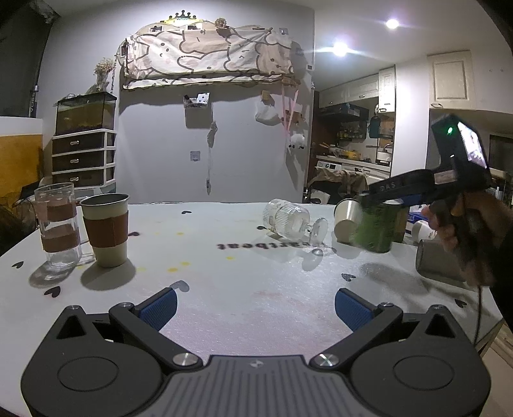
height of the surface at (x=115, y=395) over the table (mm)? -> It's 122mm up.
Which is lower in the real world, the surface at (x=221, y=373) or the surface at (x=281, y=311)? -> It's the surface at (x=281, y=311).
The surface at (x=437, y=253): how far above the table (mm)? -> It's 47mm up.
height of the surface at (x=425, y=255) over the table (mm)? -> It's 39mm up.
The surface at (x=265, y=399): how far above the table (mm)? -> It's 123mm up.
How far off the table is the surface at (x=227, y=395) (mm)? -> Its height is 123mm.
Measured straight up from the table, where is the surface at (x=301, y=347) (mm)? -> It's 0mm up.
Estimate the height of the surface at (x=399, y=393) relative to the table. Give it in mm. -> Its height is 126mm.
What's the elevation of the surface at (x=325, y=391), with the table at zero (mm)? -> Its height is 125mm.
